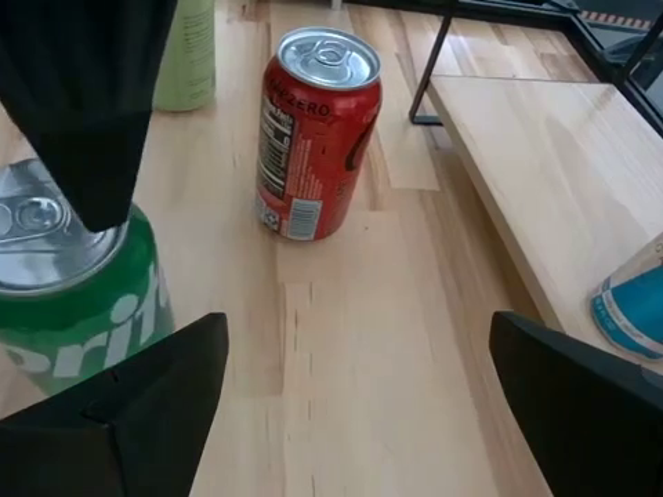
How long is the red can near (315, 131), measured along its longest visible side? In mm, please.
approximately 126 mm

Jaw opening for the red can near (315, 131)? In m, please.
approximately 0.060 m

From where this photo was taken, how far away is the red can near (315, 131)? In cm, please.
approximately 22.8 cm

